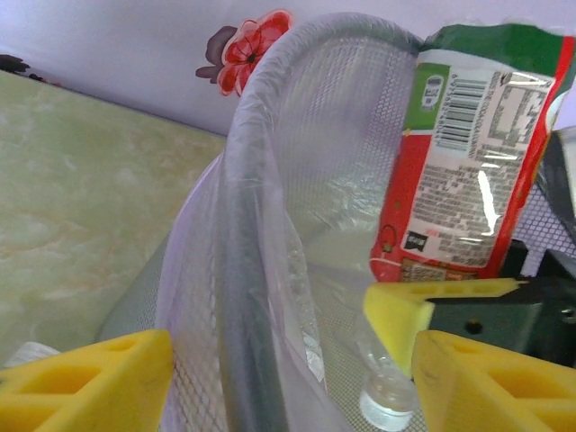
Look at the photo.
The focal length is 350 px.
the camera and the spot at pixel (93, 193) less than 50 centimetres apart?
Yes
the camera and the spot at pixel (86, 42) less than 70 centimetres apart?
Yes
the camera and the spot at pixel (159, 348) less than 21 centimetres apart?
Yes
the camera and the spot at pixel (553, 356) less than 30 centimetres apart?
Yes
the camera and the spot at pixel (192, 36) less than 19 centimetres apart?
No
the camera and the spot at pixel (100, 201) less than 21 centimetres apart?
No
